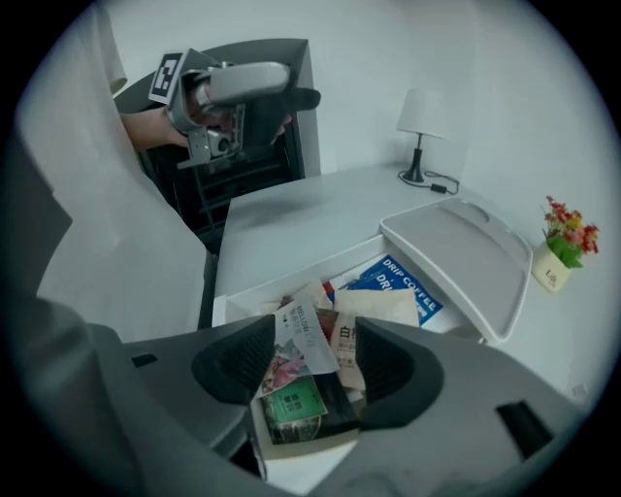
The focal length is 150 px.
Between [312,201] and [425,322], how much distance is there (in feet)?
1.33

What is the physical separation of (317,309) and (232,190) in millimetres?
1389

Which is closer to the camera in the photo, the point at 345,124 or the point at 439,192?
the point at 439,192

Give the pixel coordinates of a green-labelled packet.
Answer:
(291, 407)

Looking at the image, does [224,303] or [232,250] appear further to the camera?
[232,250]

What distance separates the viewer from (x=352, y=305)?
0.14 meters

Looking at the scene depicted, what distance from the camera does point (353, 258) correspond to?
19.2 centimetres

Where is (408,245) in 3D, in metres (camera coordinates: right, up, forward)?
(0.108, 0.001, 0.147)

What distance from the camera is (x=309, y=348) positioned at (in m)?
0.12

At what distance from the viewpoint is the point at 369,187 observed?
19.07 inches

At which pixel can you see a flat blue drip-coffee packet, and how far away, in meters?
(403, 281), 0.161 meters

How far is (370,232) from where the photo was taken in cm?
30.3

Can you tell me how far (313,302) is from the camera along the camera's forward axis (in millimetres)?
166

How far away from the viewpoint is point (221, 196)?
1.15 meters

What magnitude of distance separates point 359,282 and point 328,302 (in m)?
0.05

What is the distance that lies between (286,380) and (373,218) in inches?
13.67

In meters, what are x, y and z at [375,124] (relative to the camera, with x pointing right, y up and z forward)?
(0.323, 0.613, 0.580)

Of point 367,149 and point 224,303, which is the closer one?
point 224,303

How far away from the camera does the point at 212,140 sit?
0.12 m
